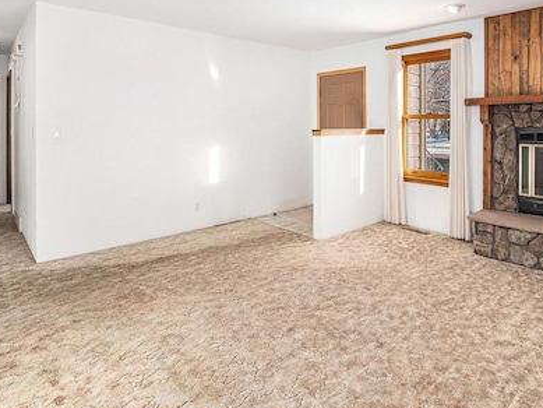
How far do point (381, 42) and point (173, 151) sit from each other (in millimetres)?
3091

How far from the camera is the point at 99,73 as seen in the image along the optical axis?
15.3ft

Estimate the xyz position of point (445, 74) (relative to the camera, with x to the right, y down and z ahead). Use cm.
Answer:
(226, -167, 496)

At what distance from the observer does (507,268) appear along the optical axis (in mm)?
3562

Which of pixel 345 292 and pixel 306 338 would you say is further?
pixel 345 292

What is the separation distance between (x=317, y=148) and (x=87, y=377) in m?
3.12

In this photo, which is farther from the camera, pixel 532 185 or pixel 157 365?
pixel 532 185

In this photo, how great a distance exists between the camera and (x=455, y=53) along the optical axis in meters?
4.36

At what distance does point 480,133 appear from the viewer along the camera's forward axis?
432 cm

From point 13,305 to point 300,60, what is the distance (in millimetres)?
4864

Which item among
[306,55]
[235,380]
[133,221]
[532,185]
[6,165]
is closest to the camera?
[235,380]

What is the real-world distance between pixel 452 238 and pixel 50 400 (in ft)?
13.0

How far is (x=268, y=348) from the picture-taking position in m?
2.58

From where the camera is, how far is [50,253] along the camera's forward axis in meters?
4.58

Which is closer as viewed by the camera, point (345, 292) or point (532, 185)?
point (345, 292)

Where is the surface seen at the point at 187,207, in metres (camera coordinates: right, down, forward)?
(-1.02, 0.03, 5.52)

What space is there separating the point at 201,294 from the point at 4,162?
19.8ft

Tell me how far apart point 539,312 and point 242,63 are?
4.72 m

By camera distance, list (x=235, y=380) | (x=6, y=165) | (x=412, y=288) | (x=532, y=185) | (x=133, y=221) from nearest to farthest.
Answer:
(x=235, y=380) < (x=412, y=288) < (x=532, y=185) < (x=133, y=221) < (x=6, y=165)

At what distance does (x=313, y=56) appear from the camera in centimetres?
656

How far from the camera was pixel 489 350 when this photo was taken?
2338mm

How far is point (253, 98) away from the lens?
5.98m

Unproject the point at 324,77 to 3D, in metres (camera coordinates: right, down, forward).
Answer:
(0.86, -2.02, 6.41)
